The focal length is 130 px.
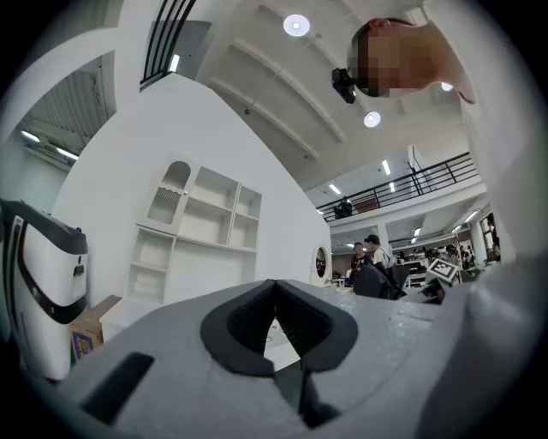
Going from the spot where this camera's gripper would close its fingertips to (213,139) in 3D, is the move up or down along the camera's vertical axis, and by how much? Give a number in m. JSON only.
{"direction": "up", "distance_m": 1.064}

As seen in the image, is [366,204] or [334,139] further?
[334,139]

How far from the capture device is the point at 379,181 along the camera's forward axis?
541.4 centimetres

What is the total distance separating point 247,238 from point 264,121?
5144mm

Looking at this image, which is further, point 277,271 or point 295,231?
point 295,231

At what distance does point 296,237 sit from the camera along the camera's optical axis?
6.608 ft

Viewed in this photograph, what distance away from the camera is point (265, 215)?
66.97 inches

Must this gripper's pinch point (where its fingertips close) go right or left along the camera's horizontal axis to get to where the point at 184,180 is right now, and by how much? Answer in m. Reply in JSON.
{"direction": "left", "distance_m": 0.753}

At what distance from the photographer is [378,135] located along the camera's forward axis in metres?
4.246

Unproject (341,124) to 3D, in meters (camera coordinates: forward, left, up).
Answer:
(4.545, -2.901, 4.036)

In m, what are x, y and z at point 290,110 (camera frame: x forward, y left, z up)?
(4.249, -0.644, 4.265)

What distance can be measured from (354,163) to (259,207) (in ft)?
18.856

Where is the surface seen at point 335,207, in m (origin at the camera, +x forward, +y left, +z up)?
(5.169, -2.573, 0.404)

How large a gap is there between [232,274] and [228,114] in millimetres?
2347

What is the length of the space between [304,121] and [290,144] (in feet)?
3.928

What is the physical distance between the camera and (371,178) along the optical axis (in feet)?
18.146

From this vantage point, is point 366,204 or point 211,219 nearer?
point 211,219

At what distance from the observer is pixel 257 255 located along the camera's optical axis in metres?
1.194

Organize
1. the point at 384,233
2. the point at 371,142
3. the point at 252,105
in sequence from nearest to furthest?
the point at 384,233, the point at 252,105, the point at 371,142

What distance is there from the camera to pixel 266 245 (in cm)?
157.3

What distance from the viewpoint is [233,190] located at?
132.6 cm

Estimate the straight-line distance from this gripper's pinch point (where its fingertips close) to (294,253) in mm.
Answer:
1866

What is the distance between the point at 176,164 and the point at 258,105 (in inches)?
194.37

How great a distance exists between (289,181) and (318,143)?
461.6 cm

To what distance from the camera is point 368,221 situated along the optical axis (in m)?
3.849

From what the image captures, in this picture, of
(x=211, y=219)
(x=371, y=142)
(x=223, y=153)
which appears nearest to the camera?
(x=211, y=219)

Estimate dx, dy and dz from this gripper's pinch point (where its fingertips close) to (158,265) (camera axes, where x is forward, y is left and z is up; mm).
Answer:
(712, 964, -344)
